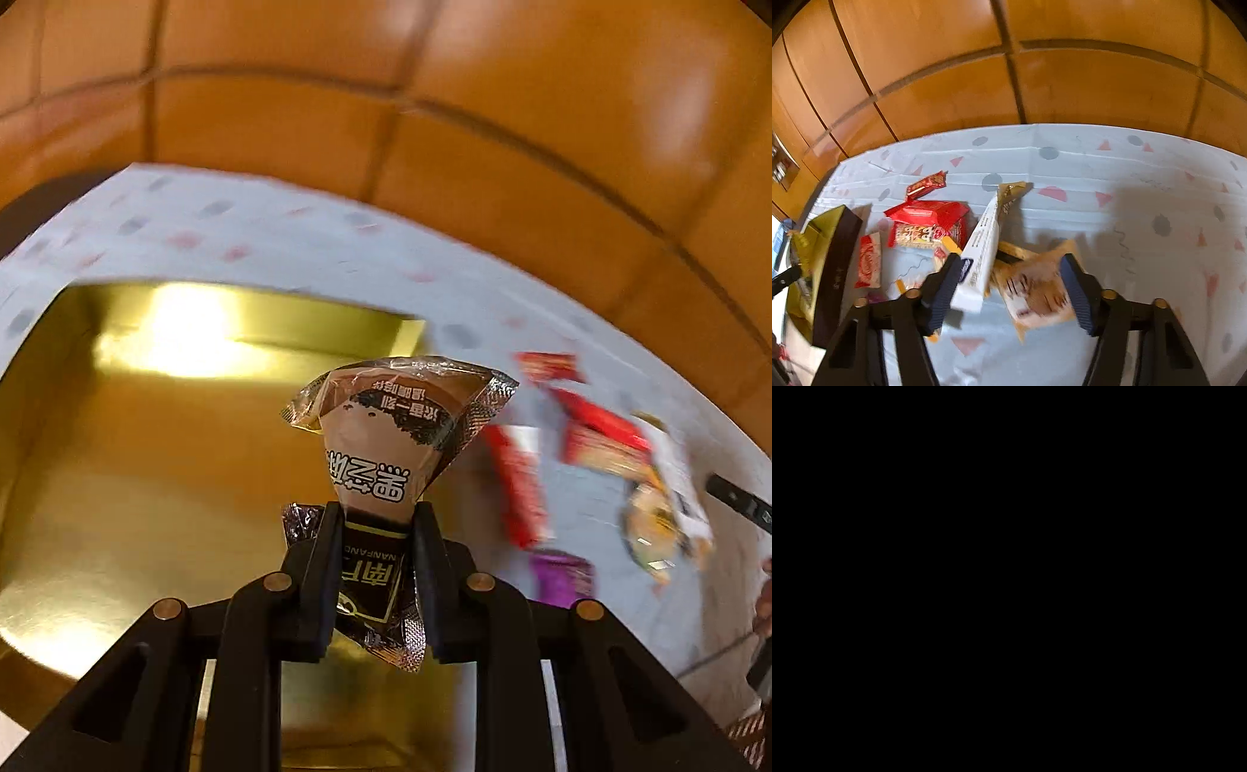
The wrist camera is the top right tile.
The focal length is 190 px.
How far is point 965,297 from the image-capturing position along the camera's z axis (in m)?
0.131

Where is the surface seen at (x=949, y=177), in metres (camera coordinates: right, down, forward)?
(-0.098, -0.027, 0.299)

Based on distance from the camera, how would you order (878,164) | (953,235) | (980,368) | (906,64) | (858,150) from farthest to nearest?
(858,150), (878,164), (906,64), (953,235), (980,368)

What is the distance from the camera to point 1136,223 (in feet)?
0.628

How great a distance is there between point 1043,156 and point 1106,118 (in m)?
0.173

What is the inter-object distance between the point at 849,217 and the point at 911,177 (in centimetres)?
14.8

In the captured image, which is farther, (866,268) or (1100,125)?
(1100,125)

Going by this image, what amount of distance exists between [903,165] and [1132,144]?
0.447 metres

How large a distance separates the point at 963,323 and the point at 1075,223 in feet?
0.547

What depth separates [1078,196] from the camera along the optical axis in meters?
0.231

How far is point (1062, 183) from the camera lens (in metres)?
0.248

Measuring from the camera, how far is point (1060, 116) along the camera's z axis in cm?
35.1

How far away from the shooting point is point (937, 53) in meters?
0.277

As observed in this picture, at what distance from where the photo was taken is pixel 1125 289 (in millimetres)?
149

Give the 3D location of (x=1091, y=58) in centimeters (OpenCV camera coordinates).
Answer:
(13.8, -23.1, 24.2)

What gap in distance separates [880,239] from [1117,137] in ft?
1.435

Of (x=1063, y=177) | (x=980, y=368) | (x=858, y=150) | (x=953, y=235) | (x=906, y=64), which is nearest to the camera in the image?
(x=980, y=368)

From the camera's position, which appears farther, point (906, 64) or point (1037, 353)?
point (906, 64)

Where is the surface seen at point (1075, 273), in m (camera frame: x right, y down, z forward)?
(0.031, 0.038, 0.080)

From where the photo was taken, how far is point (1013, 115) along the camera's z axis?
0.372m

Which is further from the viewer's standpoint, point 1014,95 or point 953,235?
point 1014,95

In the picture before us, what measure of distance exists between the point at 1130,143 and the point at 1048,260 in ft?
0.856

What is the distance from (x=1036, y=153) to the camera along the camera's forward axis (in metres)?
0.292
